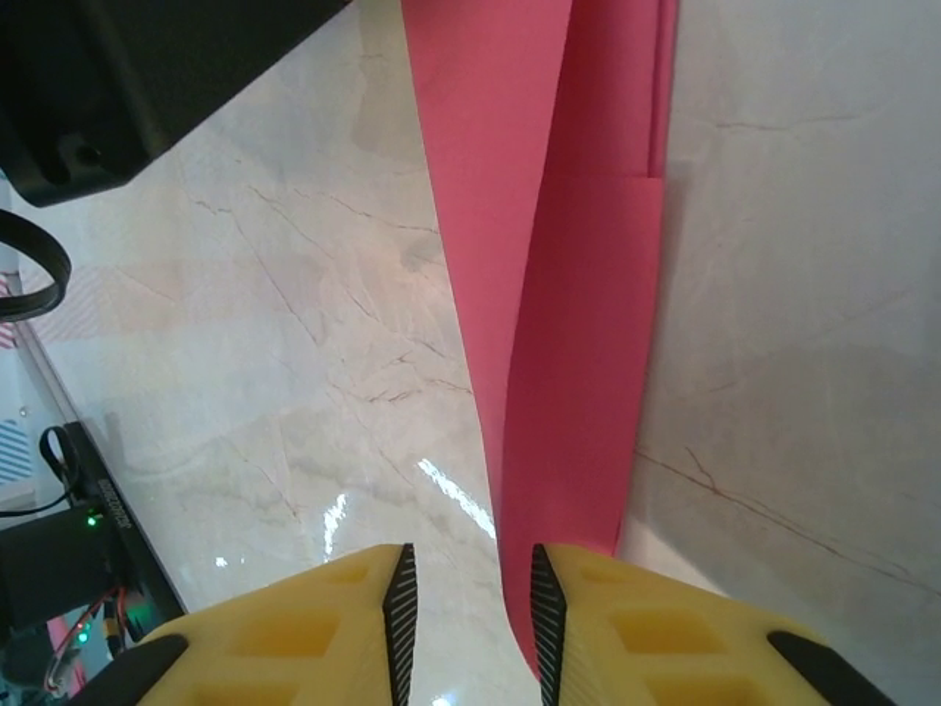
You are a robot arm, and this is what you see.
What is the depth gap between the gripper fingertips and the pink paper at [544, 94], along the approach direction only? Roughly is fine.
Approx. 4 centimetres.
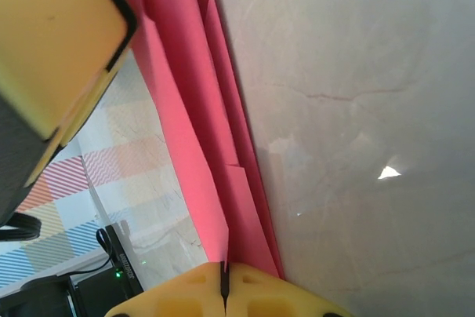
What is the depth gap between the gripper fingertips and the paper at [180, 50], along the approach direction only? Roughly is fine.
Approx. 2 centimetres.
